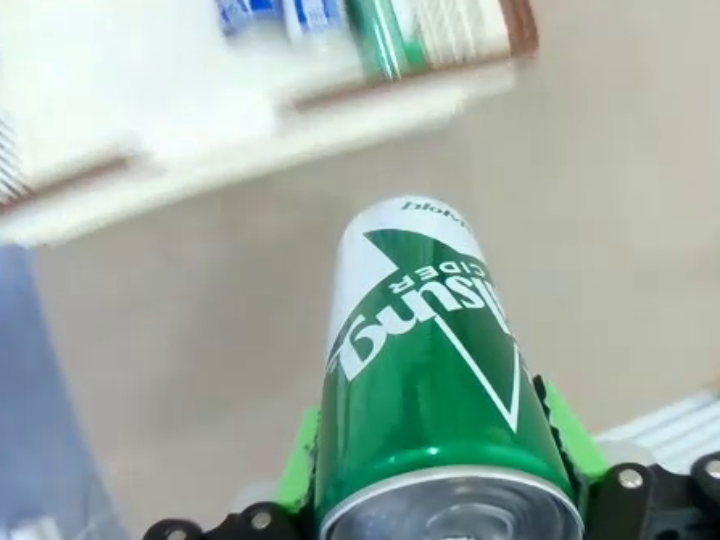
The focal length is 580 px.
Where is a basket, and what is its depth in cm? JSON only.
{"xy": [63, 66], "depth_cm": 42.9}
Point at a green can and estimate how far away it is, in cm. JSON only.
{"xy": [450, 519], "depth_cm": 9.9}
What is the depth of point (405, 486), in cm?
9.5
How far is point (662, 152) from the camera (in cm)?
55.9
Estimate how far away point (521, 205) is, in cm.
53.3
